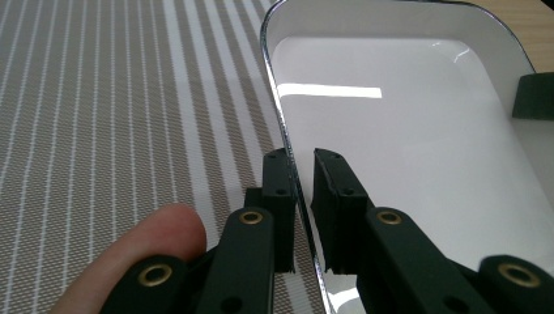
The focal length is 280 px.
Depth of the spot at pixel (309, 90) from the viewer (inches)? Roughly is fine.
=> 6 in
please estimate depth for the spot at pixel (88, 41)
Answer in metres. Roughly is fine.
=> 0.26 m
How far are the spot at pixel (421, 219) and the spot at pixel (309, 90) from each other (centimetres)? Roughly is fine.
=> 9 cm
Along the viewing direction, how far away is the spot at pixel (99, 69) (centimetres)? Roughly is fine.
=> 24 cm
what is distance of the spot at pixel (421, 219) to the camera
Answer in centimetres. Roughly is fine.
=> 14 cm
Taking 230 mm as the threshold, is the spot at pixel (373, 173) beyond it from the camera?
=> Nope
